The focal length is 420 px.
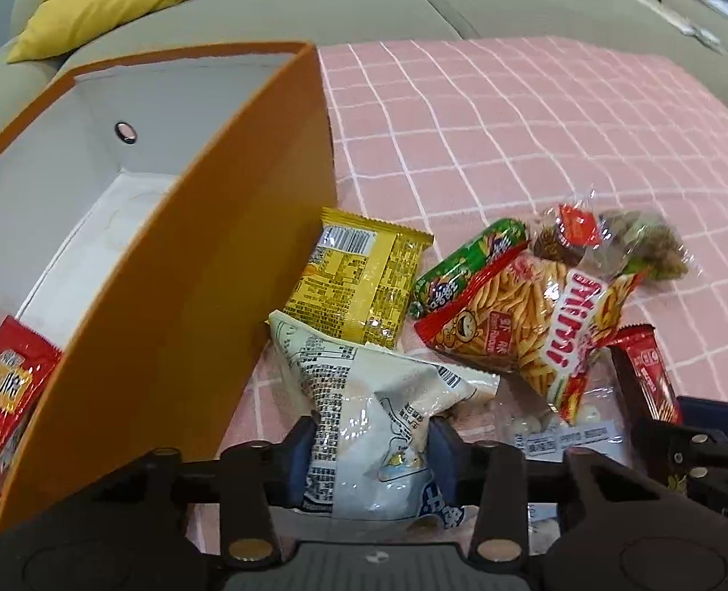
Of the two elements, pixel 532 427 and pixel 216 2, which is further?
pixel 216 2

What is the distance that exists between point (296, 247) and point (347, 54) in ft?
0.993

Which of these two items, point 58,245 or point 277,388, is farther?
point 58,245

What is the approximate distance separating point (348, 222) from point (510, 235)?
0.300 feet

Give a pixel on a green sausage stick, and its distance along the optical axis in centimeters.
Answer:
(464, 264), 21.6 centimeters

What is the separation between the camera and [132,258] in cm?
11.1

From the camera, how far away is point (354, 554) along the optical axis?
2.27 inches

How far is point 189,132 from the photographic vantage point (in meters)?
0.258

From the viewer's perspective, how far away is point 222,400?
0.593ft

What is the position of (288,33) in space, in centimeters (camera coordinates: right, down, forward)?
(-9.8, -33.8, 46.3)

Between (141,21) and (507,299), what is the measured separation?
788mm

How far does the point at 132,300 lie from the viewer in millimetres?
114

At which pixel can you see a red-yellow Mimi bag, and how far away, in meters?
[538, 316], 0.163 meters

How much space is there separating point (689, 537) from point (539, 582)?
0.029 m

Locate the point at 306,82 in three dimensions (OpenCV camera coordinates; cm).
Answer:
(-2.8, -10.3, 18.5)

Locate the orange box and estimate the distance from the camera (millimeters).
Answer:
(192, 310), 146 millimeters

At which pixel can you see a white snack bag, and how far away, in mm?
(368, 401), 133 mm

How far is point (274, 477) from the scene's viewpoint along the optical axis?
0.090m

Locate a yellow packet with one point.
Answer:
(360, 276)

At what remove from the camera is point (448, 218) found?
0.259 m

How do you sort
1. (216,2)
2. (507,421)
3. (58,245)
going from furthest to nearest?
(216,2)
(58,245)
(507,421)

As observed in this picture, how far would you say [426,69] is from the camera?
377 millimetres
